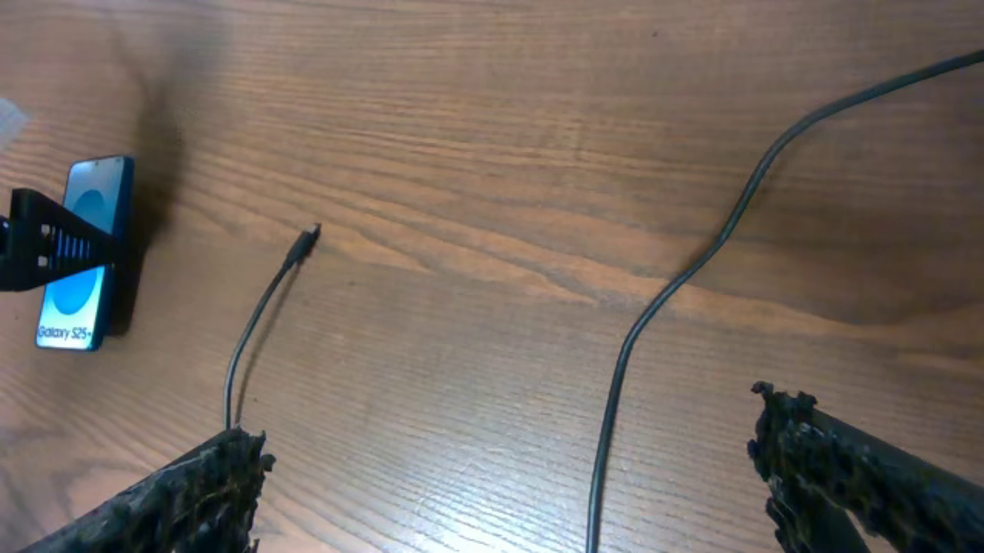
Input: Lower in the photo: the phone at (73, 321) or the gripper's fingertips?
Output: The gripper's fingertips.
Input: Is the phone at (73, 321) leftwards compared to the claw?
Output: Yes.
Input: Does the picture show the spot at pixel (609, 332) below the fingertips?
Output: No.
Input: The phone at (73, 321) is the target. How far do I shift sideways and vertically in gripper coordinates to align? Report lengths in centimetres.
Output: Left 31.4 cm, down 11.6 cm.
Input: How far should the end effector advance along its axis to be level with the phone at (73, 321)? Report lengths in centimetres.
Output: 24.9 cm.
